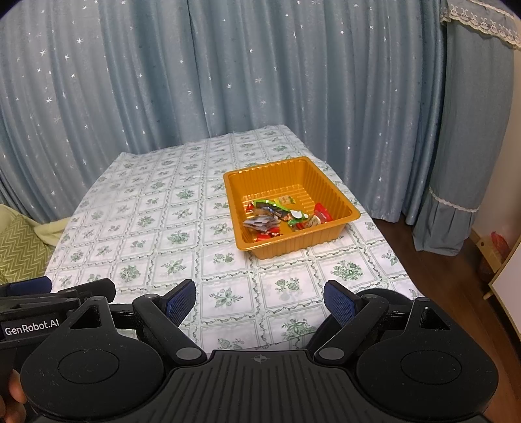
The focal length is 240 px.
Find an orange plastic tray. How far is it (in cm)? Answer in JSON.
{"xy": [297, 178], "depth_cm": 59.7}
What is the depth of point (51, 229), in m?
0.995
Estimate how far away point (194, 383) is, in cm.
4.5
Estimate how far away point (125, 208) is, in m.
0.627
